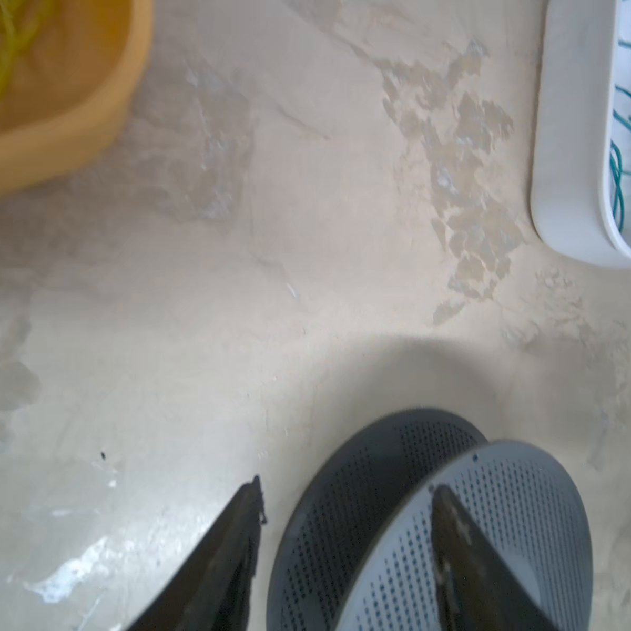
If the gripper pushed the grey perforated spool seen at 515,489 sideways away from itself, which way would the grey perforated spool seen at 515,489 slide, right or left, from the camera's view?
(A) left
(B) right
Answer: (B) right
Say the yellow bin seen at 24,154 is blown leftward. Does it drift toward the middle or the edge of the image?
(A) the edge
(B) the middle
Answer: (A) the edge
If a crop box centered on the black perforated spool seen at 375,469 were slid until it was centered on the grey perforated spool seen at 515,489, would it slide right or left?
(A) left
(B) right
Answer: (B) right
